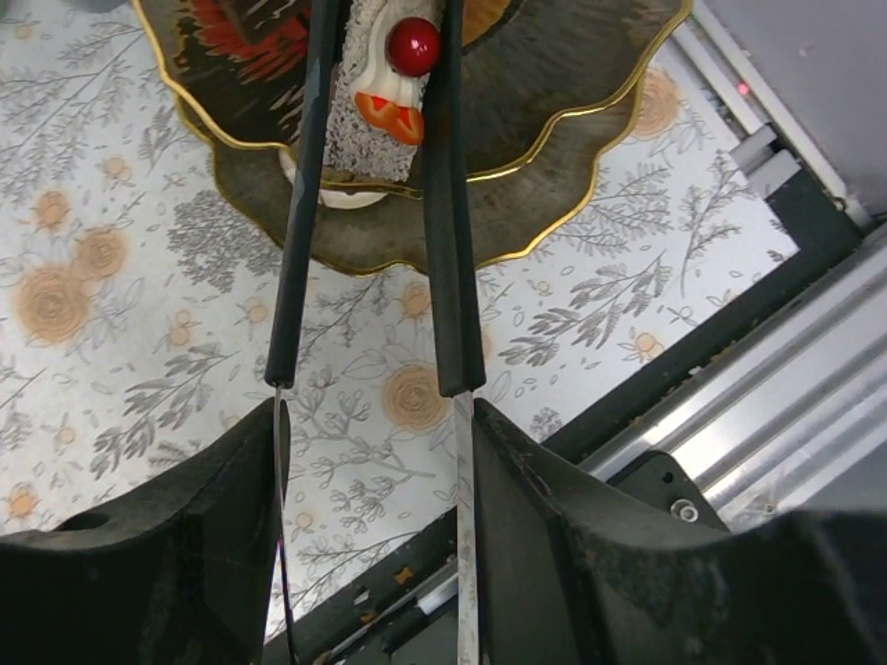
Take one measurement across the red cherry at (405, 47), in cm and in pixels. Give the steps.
Real span ~ 1.3 cm
Opposite edges: (387, 47), (440, 47)
Apparent span = 440 - 387 = 53 px
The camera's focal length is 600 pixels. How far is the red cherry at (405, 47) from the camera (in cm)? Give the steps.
Depth = focal length * real span / apparent span = 600 * 1.3 / 53 = 14.7 cm
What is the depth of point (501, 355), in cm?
34.7
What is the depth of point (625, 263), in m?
0.345
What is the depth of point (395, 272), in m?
0.347
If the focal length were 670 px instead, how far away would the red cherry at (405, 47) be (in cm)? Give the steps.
Depth = focal length * real span / apparent span = 670 * 1.3 / 53 = 16.4 cm
